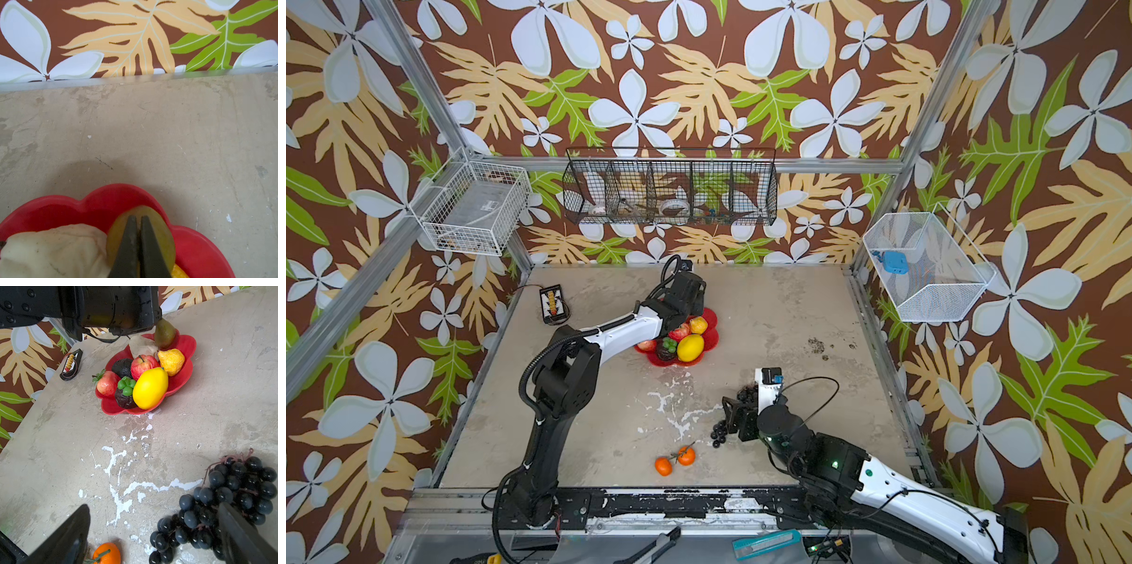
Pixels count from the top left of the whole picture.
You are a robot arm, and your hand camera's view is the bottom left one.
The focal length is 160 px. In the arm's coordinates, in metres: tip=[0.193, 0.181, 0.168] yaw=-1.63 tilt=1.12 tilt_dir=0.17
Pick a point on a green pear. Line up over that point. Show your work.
Green pear: at (165, 333)
Spot straight below the gripper: (191, 525)
Error right in the image: about -0.003 m
Error up in the image: about 0.341 m
Image right, in the arm's axes = (cos(yaw), sin(yaw)) = (cos(-1.63), sin(-1.63)) = (-0.059, -0.998)
Image up, in the arm's axes = (-sin(yaw), cos(yaw)) = (0.998, -0.059)
Move = error right * image right + error up * image up = -0.003 * (-0.059, -0.998) + 0.341 * (0.998, -0.059) = (0.340, -0.017) m
Goal = tip + move = (0.193, 0.181) + (0.340, -0.017) = (0.533, 0.164) m
Distance to move = sqrt(0.340^2 + (-0.017)^2) = 0.340 m
Lined up already (within 0.02 m)? 0.340 >= 0.02, so no
